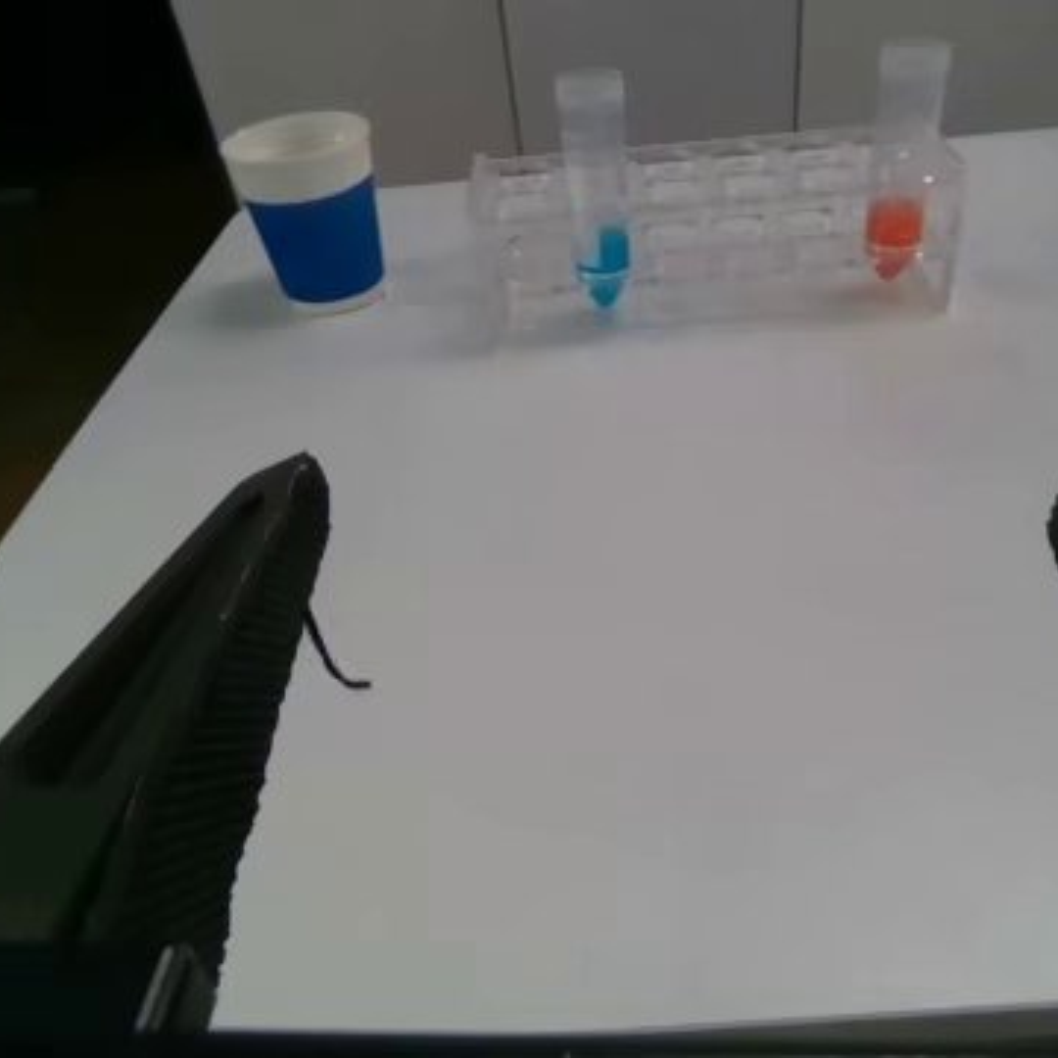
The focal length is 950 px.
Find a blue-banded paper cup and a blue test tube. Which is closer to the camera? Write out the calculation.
Blue-banded paper cup: pixel (301, 166), depth: about 47.8 cm
Blue test tube: pixel (589, 89), depth: about 43.3 cm
Compare the depths: 43.3 < 47.8
Closer: blue test tube
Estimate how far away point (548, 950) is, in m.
0.253
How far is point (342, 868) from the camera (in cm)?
27.6
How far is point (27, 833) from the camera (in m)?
0.068
